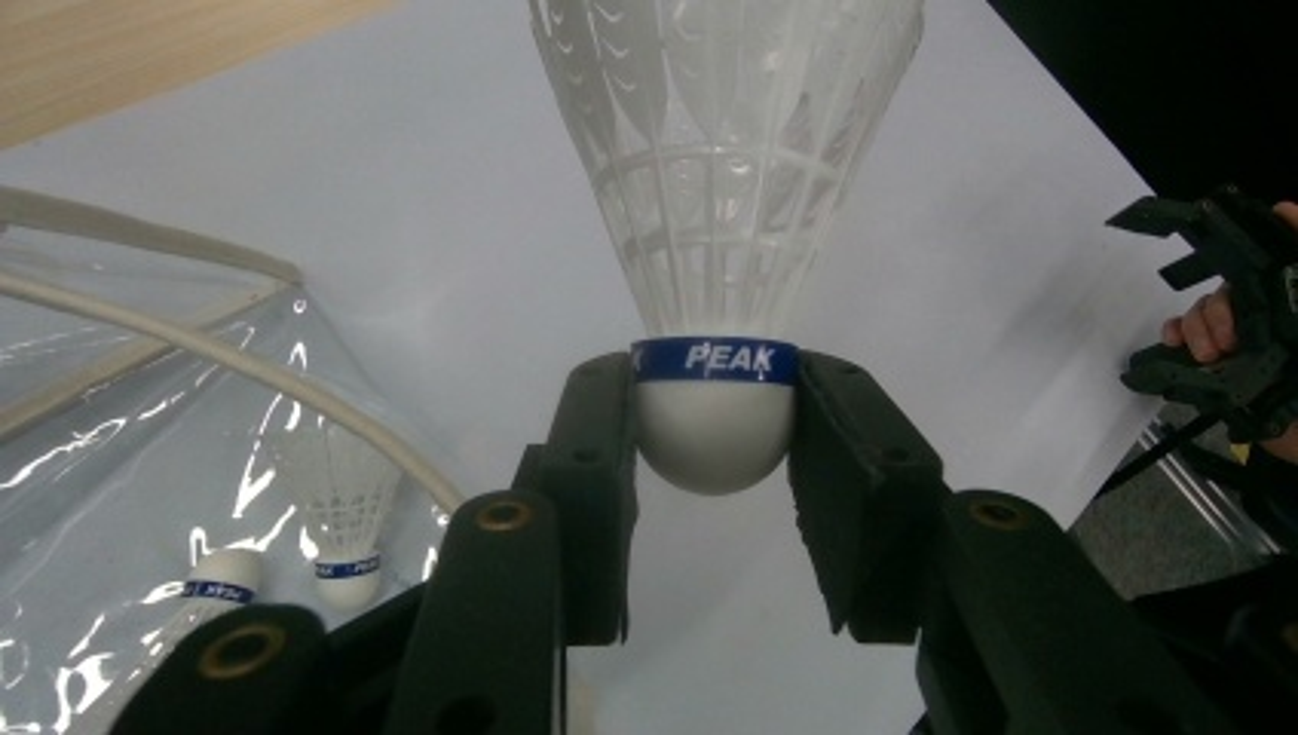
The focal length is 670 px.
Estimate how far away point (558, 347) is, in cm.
35.6
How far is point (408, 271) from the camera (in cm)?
34.5
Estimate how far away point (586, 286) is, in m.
0.370
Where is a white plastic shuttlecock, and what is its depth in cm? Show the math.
Position in the image: (341, 479)
Edges: (320, 425), (379, 586)
Size in pixels = √((379 − 320)² + (586 − 425)²) = 171 px
Physical size ≈ 7.5 cm
Distance from the camera = focal length × physical size / size in pixels = 670 × 7.5 / 171 = 29.4 cm
